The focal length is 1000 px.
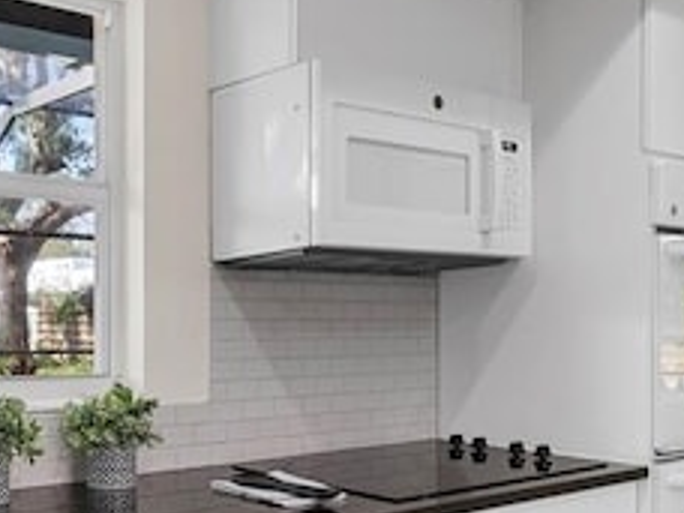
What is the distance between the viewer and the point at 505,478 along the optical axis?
97.9 inches

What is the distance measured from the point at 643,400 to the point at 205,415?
1.17 m

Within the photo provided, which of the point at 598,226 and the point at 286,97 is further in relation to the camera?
the point at 598,226

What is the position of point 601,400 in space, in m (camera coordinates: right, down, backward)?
(0.70, 0.40, -2.86)

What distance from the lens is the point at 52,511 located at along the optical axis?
78.2 inches

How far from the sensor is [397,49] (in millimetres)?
2708

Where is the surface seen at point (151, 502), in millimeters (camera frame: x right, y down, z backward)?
(-413, 533, -2100)

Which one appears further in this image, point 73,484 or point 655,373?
point 655,373

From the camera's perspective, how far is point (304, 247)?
2401 mm

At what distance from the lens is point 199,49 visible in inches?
105

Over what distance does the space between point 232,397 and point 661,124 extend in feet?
4.52

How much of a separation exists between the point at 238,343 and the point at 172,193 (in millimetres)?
443

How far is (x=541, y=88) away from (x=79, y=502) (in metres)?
1.84

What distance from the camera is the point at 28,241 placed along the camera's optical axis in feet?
7.92

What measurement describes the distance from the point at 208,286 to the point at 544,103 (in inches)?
45.7

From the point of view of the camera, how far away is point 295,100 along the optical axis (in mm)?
2440

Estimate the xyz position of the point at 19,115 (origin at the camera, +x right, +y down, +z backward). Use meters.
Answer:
(-0.80, -0.35, -2.44)

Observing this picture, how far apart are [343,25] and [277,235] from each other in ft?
1.82

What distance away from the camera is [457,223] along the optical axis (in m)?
2.73

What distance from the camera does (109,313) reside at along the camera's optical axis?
8.31 ft
